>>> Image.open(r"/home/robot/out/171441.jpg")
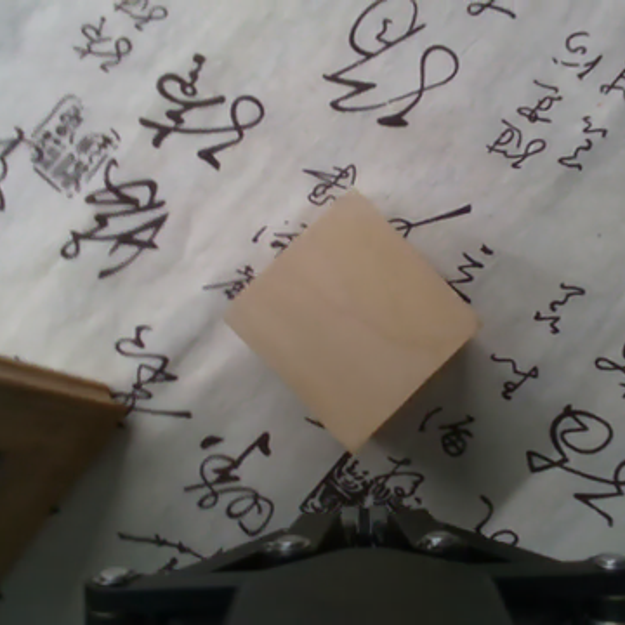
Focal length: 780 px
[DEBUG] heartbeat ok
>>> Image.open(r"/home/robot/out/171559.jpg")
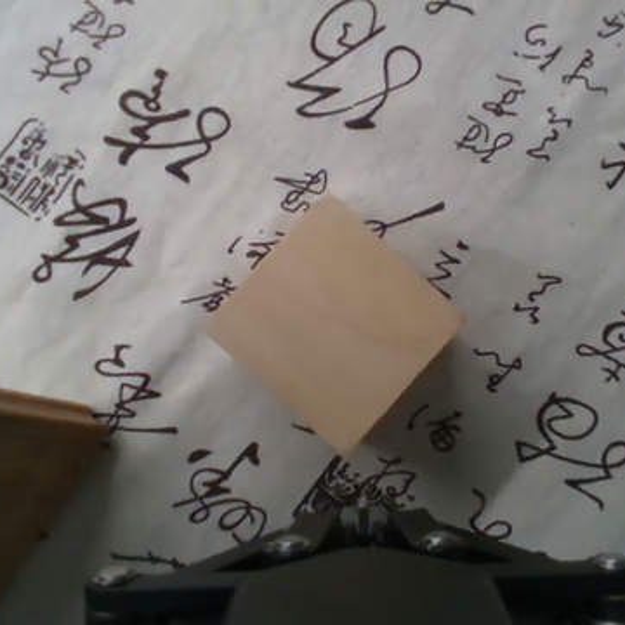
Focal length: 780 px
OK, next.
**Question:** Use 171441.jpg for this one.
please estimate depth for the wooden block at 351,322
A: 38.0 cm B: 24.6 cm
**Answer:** B: 24.6 cm

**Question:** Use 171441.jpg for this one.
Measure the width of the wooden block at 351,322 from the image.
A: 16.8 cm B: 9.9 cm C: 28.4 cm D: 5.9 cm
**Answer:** D: 5.9 cm

